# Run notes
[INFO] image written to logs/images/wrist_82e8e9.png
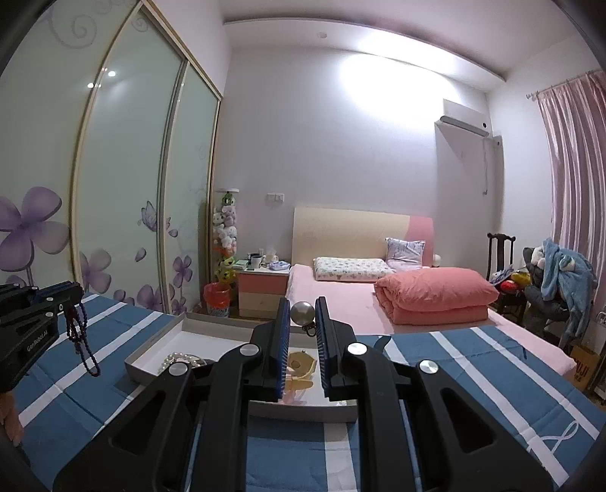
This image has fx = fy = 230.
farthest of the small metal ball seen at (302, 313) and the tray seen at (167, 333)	The tray.
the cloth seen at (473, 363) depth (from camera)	1.0 ft.
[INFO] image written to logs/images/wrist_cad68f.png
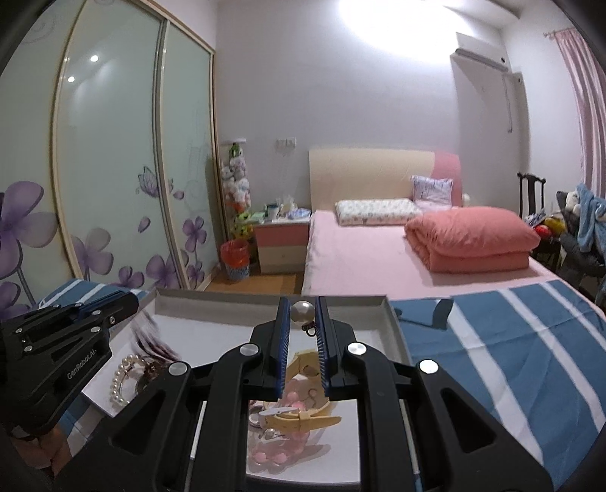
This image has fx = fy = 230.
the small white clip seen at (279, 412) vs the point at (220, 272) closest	The small white clip seen at (279, 412).
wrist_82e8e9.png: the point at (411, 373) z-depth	0.2 ft.
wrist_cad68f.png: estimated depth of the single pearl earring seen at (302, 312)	0.4 ft.
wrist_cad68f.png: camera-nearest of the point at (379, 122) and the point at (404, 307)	The point at (404, 307).
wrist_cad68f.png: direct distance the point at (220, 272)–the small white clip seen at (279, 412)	6.9 ft.
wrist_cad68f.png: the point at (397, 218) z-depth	5.2 ft.
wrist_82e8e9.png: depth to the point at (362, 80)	6.9 ft.
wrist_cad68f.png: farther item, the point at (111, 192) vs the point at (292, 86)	The point at (292, 86).
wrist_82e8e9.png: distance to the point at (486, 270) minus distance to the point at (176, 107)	3.3 ft.
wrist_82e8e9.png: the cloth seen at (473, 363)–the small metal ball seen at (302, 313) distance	1.4 ft.
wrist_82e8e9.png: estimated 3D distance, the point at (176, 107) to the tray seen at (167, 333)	5.4 ft.
